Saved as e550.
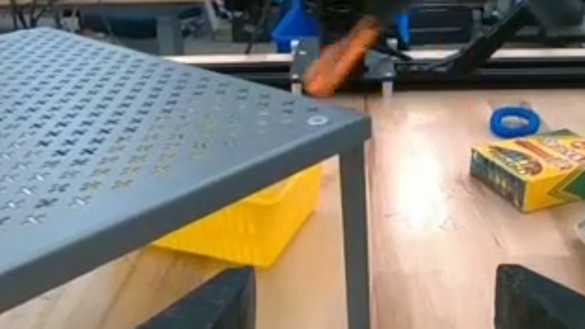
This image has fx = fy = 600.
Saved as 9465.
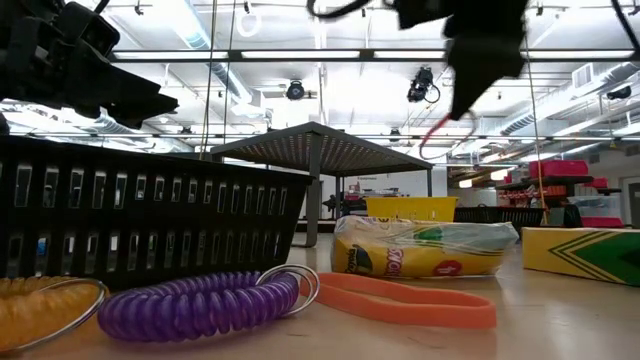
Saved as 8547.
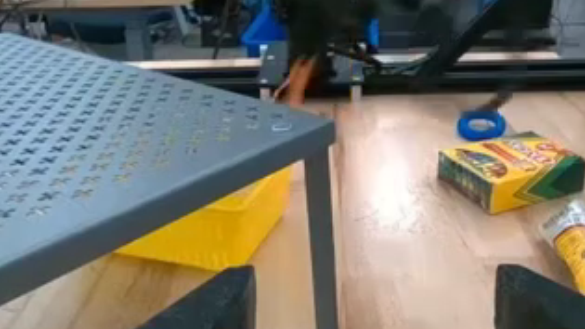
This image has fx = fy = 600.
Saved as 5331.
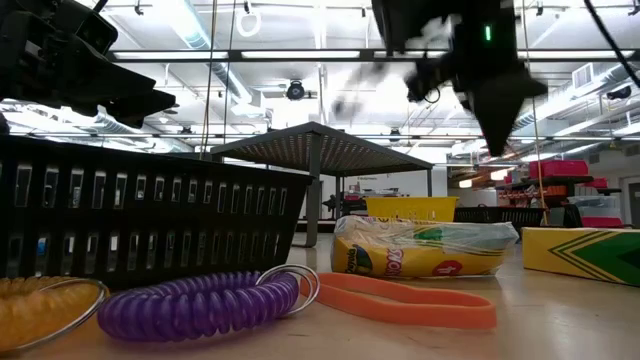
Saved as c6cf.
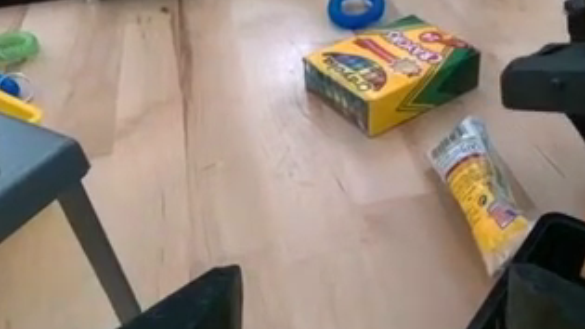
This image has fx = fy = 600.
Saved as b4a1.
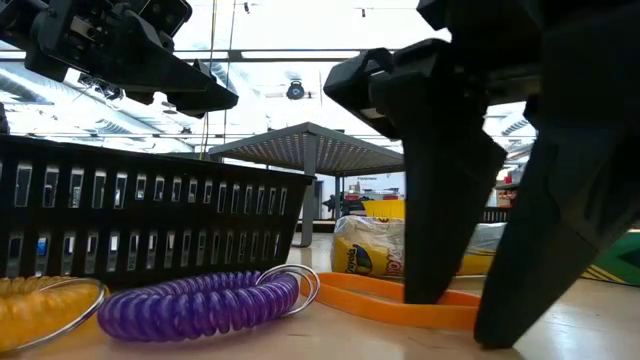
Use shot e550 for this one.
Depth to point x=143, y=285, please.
Approx. 39.0 centimetres
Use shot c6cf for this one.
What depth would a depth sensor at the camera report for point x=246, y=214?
Approx. 33.4 centimetres
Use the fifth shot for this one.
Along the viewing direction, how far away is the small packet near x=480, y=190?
Approx. 29.2 centimetres
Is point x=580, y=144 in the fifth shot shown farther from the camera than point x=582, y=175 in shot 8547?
No
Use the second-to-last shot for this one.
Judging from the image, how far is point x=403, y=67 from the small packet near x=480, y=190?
Approx. 12.4 centimetres
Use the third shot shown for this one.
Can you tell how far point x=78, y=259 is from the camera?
Approx. 18.7 centimetres
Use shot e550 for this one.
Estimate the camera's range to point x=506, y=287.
Approx. 9.7 centimetres
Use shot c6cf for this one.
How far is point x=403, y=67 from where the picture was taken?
Approx. 38.9 centimetres
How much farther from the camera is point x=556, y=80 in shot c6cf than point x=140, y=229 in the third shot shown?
3.2 centimetres
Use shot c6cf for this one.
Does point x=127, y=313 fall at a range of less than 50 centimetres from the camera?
Yes
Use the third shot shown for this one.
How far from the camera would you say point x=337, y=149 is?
Approx. 58.1 centimetres
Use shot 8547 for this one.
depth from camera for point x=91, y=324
Approx. 35.9 centimetres
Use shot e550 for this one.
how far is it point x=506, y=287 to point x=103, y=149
Approx. 18.1 centimetres
